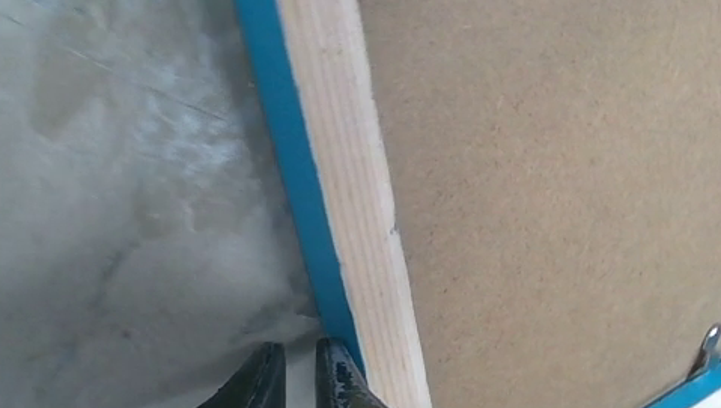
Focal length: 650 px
Along the camera's viewing axis, the spot at pixel (498, 104) is 15.1 centimeters out.
A string stretched from the spot at pixel (8, 228) to the spot at pixel (498, 356) would measure 12.7 centimeters.
The spot at pixel (669, 345) and the spot at pixel (498, 104) are 12.1 centimeters apart.
The estimated depth of the spot at pixel (498, 356) from the camera is 17.9 centimeters.
The distance from the spot at pixel (289, 104) to the spot at pixel (199, 339) is 5.4 centimeters.
The z-distance from the camera to the spot at pixel (289, 104) is 12.7 centimeters.
Seen from the camera, the spot at pixel (199, 339) lies at a depth of 13.7 centimeters.
The distance between the lens and the spot at pixel (518, 42) is 14.8 centimeters.
